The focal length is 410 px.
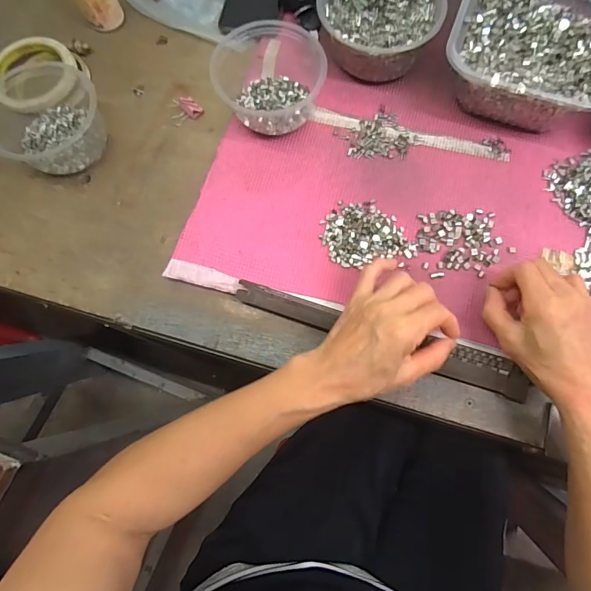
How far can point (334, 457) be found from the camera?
492 mm

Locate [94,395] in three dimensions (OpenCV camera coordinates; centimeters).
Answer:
(-53.0, 26.8, 115.7)

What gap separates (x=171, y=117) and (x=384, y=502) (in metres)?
0.53

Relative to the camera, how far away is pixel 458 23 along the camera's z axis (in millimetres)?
400

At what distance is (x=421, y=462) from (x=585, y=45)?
0.51 m

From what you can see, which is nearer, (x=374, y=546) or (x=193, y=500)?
(x=193, y=500)

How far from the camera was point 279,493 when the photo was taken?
514mm

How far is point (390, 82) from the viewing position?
46.7cm

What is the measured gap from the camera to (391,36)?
1.406 ft

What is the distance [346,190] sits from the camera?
44.0cm

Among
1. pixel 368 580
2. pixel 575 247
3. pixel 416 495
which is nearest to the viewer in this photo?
pixel 575 247

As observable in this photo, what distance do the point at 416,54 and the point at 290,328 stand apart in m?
0.35

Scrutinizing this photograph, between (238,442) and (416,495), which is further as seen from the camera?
(416,495)

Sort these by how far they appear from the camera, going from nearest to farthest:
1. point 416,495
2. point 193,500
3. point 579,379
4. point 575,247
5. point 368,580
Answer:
point 579,379, point 193,500, point 575,247, point 368,580, point 416,495

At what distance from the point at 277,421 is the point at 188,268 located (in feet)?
0.62

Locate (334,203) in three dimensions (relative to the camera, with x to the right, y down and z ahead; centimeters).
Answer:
(4.4, -9.8, 43.6)

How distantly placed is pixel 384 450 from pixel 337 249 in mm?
257

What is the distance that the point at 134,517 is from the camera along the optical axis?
0.32m

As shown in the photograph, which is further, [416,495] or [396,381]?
[416,495]

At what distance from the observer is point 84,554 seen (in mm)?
286

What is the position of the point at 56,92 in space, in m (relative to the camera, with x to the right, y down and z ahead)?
(-0.268, -0.230, 0.497)

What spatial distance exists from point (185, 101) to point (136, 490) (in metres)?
0.41

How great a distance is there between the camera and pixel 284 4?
19.96 inches
